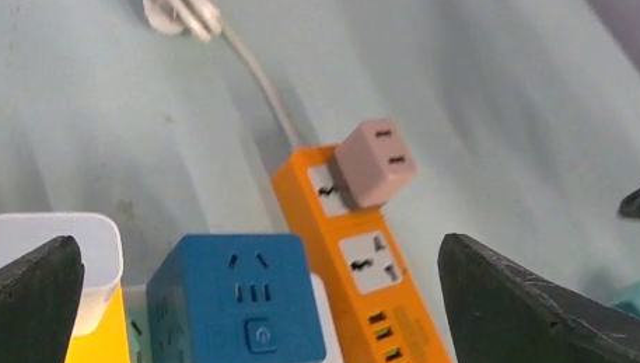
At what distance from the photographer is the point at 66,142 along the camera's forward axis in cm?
34.1

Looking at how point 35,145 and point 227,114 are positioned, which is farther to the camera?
point 227,114

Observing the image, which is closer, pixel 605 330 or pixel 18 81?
pixel 605 330

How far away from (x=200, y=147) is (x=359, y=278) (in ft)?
0.424

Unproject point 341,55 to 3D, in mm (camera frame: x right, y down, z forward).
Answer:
(16, -101, 486)

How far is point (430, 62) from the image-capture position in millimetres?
536

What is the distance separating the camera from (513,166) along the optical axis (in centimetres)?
51.9

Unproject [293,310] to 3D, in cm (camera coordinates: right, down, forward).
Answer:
(-1.2, 5.5, 25.7)

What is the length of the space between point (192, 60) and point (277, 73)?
0.066 m

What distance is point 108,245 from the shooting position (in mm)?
189

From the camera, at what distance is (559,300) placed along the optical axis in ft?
0.340

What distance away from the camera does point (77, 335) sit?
0.684ft

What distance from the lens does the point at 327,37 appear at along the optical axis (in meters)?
0.491

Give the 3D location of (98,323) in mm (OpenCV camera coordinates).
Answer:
(-81, 52, 214)

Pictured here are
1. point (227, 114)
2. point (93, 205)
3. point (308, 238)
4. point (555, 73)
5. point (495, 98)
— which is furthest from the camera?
point (555, 73)

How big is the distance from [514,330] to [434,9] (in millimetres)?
512

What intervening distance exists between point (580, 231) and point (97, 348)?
1.392 feet

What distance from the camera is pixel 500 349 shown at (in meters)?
0.115

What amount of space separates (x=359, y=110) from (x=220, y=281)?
250 millimetres

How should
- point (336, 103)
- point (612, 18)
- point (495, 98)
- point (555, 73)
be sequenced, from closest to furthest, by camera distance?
point (336, 103) → point (495, 98) → point (555, 73) → point (612, 18)

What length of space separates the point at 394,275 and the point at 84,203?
0.186m

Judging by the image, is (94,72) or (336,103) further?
(336,103)

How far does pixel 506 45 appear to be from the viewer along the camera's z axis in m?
0.603
